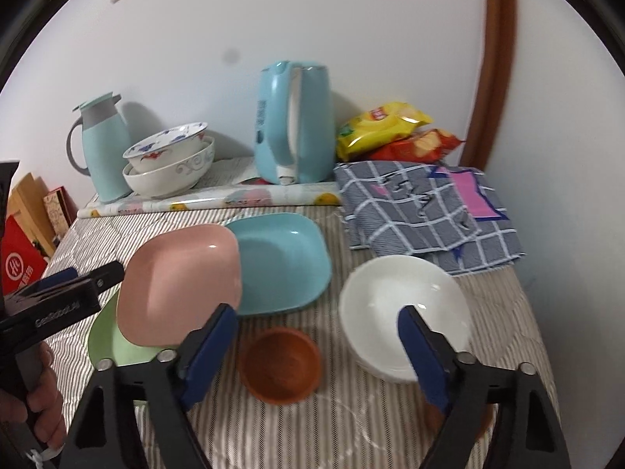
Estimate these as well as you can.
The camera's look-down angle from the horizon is 45°.
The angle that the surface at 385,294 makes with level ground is 43°.
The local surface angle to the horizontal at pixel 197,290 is 11°.
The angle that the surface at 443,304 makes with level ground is 51°.
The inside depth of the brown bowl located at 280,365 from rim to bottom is 24 mm.
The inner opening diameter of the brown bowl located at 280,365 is 63 mm.
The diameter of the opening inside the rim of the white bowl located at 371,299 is 111 mm.
